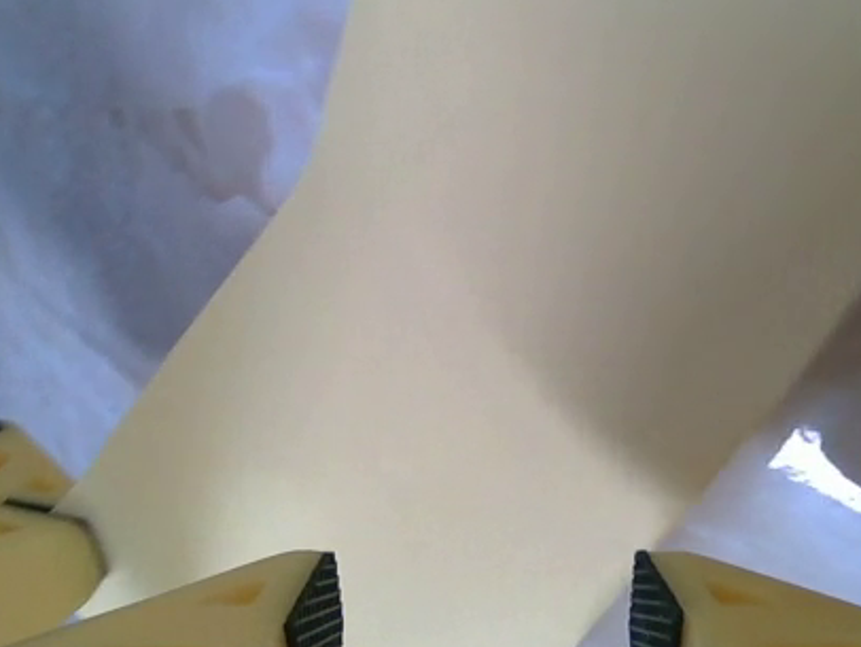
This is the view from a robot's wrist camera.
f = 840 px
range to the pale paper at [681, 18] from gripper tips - 7 cm
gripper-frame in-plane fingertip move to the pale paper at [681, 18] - 2 cm to the right, 6 cm up
